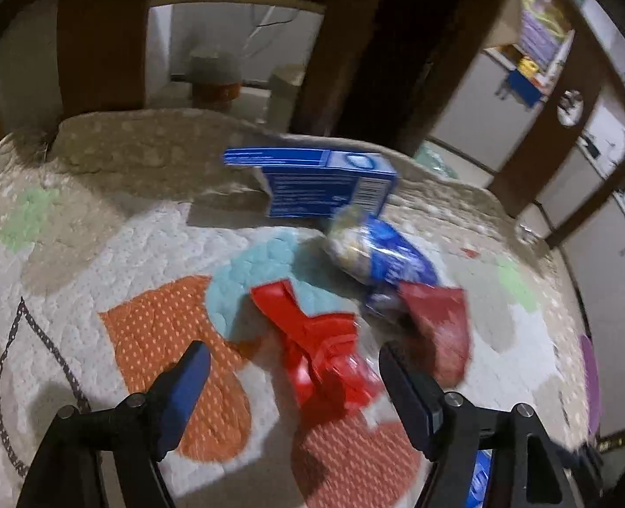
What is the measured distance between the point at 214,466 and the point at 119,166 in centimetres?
25.1

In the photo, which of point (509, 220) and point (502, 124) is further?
point (502, 124)

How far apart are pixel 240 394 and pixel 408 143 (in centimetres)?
23.9

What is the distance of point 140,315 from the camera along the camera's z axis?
0.140 meters

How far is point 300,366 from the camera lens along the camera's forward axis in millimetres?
133

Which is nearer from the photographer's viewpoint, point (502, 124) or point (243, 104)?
point (243, 104)

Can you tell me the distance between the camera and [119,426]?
4.9cm

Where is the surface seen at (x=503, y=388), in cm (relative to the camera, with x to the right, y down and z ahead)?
(18.6, 12.2, 18.4)

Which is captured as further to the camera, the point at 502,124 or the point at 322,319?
the point at 502,124

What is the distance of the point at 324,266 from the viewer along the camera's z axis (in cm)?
20.0

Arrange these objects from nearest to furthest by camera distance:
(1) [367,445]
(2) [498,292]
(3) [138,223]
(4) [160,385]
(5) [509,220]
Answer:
(4) [160,385] → (1) [367,445] → (3) [138,223] → (2) [498,292] → (5) [509,220]

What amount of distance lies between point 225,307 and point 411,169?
7.94 inches

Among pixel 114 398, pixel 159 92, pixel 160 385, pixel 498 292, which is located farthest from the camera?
pixel 159 92

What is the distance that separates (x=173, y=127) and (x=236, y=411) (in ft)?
0.683

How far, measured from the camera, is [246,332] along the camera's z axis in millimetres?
155

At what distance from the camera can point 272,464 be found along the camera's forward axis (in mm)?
114

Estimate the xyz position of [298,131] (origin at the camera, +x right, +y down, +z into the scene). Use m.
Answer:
(-0.010, -0.095, 0.194)

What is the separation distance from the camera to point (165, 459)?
99 mm

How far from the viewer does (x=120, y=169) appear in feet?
0.635

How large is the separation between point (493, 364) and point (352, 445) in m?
0.162

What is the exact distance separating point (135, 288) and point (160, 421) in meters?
0.122

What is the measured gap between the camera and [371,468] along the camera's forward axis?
0.405 ft

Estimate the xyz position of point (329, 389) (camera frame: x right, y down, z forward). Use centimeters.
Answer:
(1.0, 7.0, 12.7)
